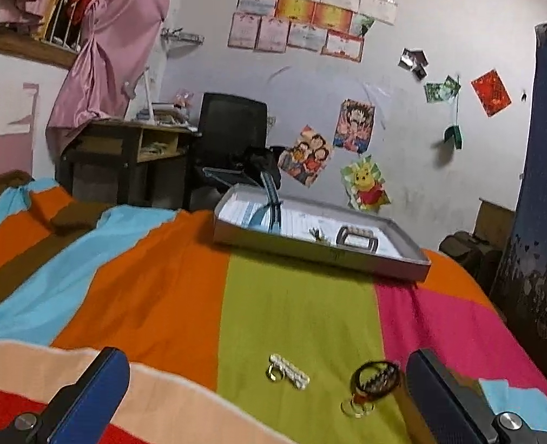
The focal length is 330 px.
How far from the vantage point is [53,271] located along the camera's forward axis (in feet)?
1.501

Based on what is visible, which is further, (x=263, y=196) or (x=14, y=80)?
(x=14, y=80)

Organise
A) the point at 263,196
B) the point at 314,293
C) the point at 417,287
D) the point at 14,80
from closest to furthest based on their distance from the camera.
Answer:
the point at 314,293
the point at 417,287
the point at 263,196
the point at 14,80

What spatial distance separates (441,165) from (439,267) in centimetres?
205.0

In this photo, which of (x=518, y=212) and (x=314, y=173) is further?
(x=314, y=173)

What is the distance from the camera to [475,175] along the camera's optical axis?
91.89 inches

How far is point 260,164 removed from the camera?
72.70 inches

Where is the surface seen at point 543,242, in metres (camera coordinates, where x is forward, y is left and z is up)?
(0.950, -1.020, -0.046)

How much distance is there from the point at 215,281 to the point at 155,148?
1190mm

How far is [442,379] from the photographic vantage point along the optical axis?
0.081 meters

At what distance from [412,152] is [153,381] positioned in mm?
2439

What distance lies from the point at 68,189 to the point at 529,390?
157.3cm

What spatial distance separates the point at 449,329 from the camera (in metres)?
0.428

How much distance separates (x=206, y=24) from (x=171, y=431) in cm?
253.3

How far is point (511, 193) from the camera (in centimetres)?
235.3

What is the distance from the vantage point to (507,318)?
1.072 m

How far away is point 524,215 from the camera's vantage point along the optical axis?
3.632ft

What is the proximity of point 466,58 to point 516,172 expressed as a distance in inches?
41.48

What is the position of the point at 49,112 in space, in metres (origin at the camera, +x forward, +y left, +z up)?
(1.040, 0.867, 0.453)

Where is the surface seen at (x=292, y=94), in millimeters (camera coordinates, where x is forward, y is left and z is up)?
(2247, -135, 906)

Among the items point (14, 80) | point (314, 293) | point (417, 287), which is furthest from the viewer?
point (14, 80)

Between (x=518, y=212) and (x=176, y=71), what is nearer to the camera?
(x=518, y=212)

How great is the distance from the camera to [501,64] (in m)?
2.115
